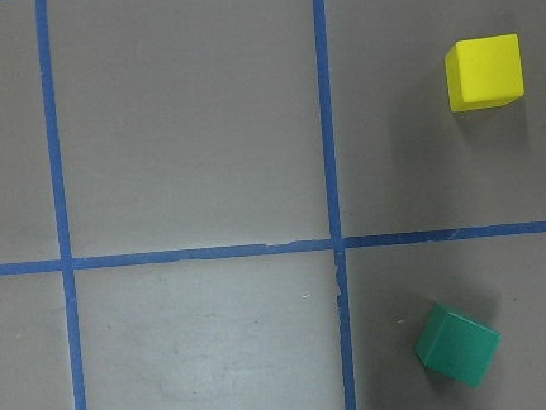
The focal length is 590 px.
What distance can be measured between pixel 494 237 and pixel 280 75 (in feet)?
0.775

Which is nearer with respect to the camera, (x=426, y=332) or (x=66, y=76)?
(x=426, y=332)

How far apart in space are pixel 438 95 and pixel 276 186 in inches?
6.41

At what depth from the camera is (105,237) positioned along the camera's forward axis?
530 millimetres

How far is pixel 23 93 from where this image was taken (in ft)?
1.753

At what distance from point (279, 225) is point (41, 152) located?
0.709 ft

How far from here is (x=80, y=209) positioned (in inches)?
20.93

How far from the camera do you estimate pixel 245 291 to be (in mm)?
522

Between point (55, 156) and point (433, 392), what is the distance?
1.292 ft

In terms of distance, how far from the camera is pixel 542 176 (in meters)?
0.502

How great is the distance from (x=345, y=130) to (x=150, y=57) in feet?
0.591

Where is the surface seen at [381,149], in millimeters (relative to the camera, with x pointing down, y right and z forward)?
(-48, 96, 512)

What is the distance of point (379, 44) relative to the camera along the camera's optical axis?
0.512 metres

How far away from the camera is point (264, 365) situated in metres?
0.521

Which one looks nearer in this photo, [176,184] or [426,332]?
[426,332]

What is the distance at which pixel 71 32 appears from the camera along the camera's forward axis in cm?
53.1

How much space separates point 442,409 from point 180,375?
23.7 centimetres

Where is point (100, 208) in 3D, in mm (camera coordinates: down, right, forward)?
(3, -150, 530)

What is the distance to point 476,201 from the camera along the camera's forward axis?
0.506 m

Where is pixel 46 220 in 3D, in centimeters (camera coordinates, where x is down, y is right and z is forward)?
(1.4, -19.7, 53.3)
